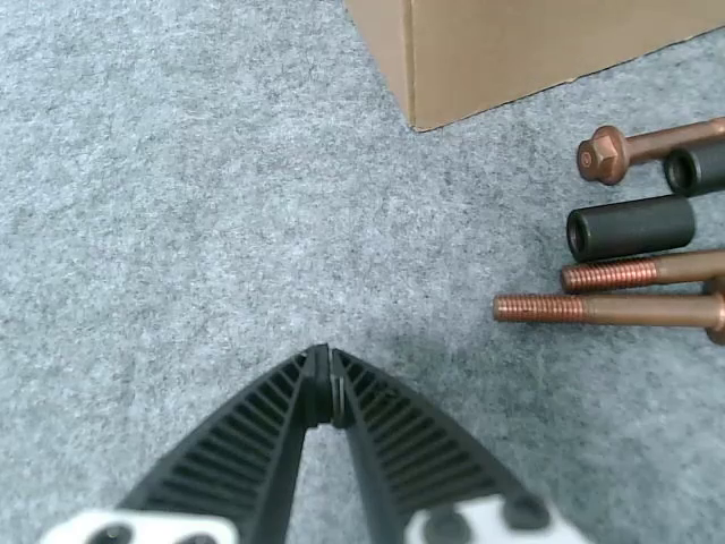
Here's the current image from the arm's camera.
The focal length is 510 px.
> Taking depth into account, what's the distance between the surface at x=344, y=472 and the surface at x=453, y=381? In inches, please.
~1.7 inches
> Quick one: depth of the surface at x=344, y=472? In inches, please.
~6.2 inches
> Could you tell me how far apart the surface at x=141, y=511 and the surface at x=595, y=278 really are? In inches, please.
~5.7 inches
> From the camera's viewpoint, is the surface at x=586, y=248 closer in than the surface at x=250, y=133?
yep
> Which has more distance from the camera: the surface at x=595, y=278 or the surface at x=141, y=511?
the surface at x=595, y=278
